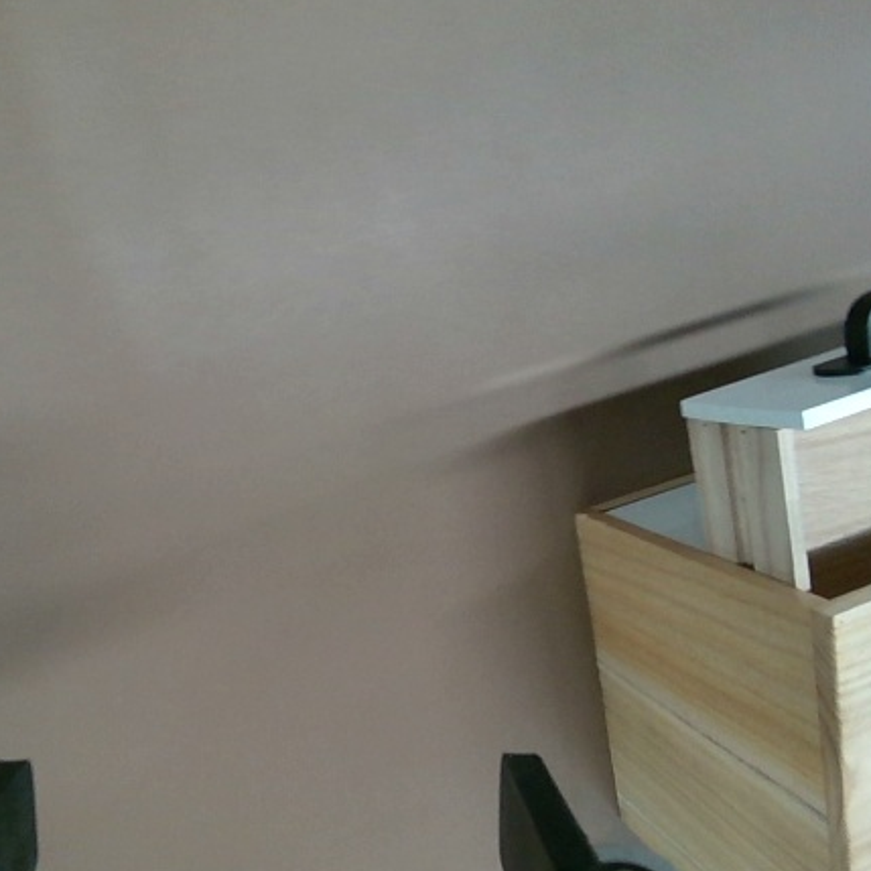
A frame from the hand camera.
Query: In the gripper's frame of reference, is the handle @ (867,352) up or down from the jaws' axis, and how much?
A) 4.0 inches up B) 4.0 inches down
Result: A
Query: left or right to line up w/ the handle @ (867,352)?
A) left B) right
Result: B
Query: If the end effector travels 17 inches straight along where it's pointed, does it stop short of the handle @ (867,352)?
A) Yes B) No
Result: B
